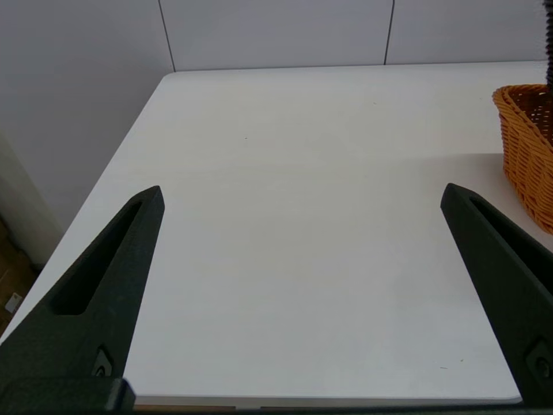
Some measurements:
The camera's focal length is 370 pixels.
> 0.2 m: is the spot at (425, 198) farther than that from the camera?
yes
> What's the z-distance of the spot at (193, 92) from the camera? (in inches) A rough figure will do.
25 in
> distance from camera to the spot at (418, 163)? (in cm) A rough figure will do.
47 cm
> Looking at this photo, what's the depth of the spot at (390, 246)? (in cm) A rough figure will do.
37 cm
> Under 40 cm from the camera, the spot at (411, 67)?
no
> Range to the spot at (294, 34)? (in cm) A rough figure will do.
66 cm
